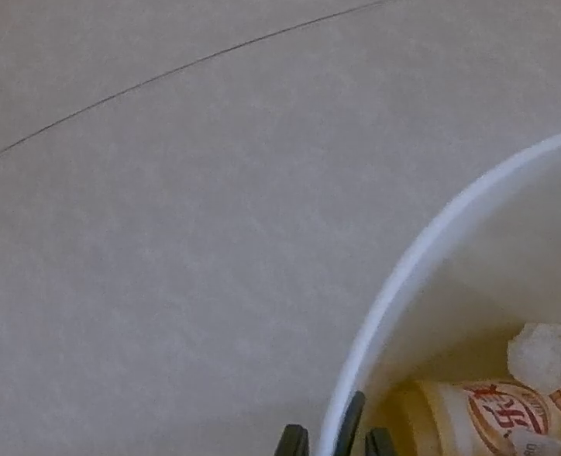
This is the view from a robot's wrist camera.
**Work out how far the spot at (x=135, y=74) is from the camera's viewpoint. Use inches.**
19.7 in.

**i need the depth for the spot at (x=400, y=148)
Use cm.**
44.3 cm.

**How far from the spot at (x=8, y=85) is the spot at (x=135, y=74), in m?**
0.137 m.

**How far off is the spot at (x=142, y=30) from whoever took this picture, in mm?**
523 mm.

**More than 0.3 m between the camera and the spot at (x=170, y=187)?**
Yes.

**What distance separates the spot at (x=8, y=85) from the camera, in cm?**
51.5 cm.

